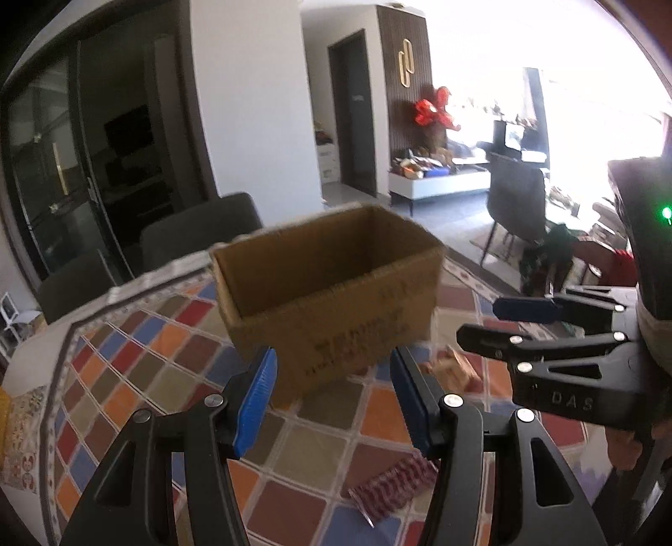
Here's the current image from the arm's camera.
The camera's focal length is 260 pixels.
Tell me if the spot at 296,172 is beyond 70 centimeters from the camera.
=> Yes
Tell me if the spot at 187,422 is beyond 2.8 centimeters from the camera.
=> Yes
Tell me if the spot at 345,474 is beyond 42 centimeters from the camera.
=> No
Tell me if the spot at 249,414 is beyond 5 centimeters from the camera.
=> Yes
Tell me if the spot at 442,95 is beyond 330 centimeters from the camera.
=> No
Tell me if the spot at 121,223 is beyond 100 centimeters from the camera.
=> Yes
